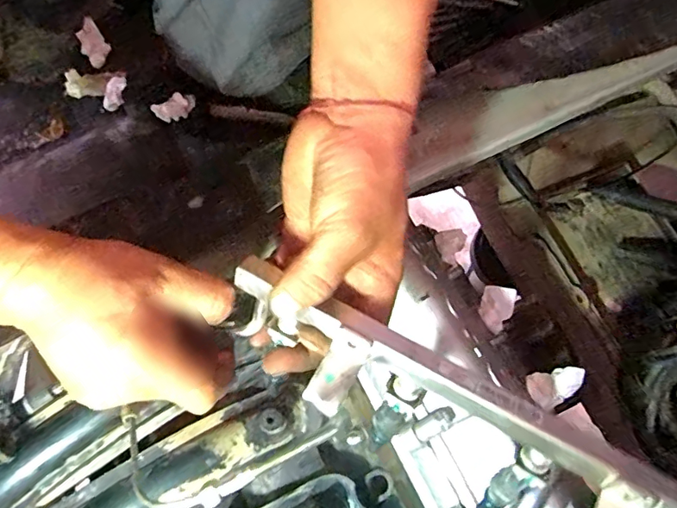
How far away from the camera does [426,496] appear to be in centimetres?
39.6

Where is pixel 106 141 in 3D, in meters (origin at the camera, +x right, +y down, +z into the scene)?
(-0.230, -0.112, 0.508)

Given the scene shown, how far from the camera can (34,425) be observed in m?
0.354

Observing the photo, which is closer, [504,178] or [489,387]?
[489,387]

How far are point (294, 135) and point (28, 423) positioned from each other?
0.895 ft

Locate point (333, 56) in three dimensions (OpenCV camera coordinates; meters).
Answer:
(-0.003, -0.104, 0.269)

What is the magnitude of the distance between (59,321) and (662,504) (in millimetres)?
304

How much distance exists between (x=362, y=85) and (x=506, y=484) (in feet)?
0.759

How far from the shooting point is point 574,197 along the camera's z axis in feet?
1.969

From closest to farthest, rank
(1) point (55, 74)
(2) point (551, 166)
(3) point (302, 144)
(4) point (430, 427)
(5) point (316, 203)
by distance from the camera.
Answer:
(5) point (316, 203) < (3) point (302, 144) < (4) point (430, 427) < (1) point (55, 74) < (2) point (551, 166)

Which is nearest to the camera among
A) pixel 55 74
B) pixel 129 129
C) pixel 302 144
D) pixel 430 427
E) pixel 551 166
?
pixel 302 144

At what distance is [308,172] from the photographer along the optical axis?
0.286 metres

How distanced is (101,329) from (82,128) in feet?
1.146

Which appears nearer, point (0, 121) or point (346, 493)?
point (346, 493)

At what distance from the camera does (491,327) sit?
17.80 inches

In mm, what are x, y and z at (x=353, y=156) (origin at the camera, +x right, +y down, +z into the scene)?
(7, -48, 253)

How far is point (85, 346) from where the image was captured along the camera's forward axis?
258 millimetres

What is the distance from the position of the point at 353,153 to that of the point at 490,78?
0.622ft

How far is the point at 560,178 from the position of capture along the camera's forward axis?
1.992 feet

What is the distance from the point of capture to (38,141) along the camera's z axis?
0.523m

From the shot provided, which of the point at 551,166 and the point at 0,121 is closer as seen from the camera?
the point at 0,121

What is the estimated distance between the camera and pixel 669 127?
51.6 centimetres

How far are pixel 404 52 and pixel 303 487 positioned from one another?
1.003 ft
